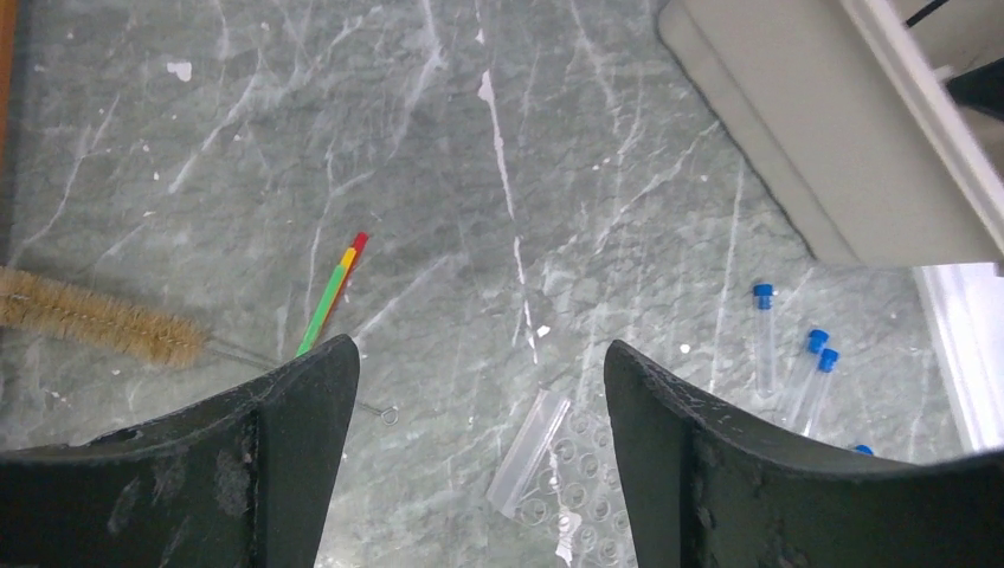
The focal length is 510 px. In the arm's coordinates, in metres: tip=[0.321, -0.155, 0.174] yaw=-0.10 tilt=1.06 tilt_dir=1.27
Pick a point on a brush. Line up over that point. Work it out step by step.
Brush: at (53, 308)
Going straight down, the gripper lands at: (400, 352)
Gap right in the image ~ -0.165 m
Gap up in the image ~ 0.018 m
Image right, in the arm's axes = (cos(yaw), sin(yaw)) = (cos(-0.10), sin(-0.10)) = (0.995, -0.100)
Image up, in the arm's axes = (-sin(yaw), cos(yaw)) = (0.100, 0.995)
Move = gap right * image right + gap up * image up = -0.165 * (0.995, -0.100) + 0.018 * (0.100, 0.995) = (-0.162, 0.034) m
New position = tip + move = (0.321, -0.155) + (-0.162, 0.034) = (0.159, -0.121) m
Length of the move = sqrt((-0.162)**2 + 0.034**2) = 0.166 m
Lined up before the move (within 0.02 m)? 0.166 >= 0.02, so no
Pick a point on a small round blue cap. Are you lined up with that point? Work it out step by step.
Small round blue cap: at (828, 357)
Going straight down, the gripper lands at: (400, 352)
Gap right in the image ~ 0.334 m
Gap up in the image ~ -0.002 m
Image right, in the arm's axes = (cos(yaw), sin(yaw)) = (cos(-0.10), sin(-0.10)) = (0.995, -0.100)
Image up, in the arm's axes = (-sin(yaw), cos(yaw)) = (0.100, 0.995)
Move = gap right * image right + gap up * image up = 0.334 * (0.995, -0.100) + (-0.002) * (0.100, 0.995) = (0.332, -0.035) m
New position = tip + move = (0.321, -0.155) + (0.332, -0.035) = (0.653, -0.190) m
Length of the move = sqrt(0.332**2 + (-0.035)**2) = 0.334 m
Lined up (within 0.02 m)? 0.334 >= 0.02, so no
